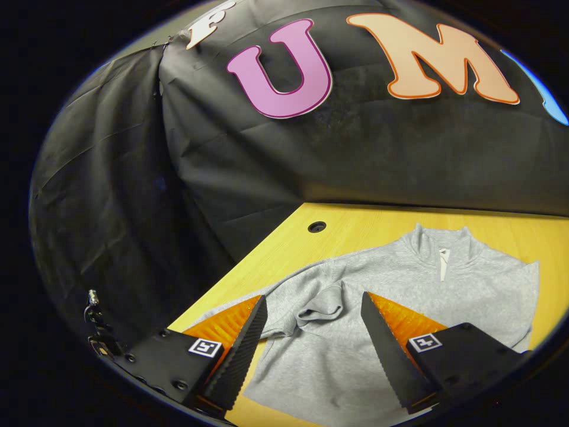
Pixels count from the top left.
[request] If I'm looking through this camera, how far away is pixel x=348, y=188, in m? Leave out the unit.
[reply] 0.514
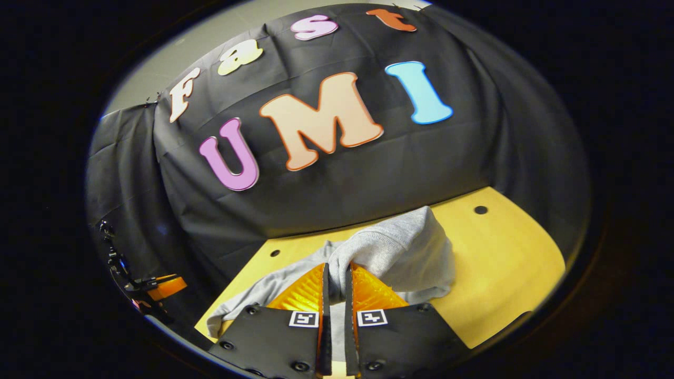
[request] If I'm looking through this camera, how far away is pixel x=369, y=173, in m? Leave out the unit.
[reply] 0.579
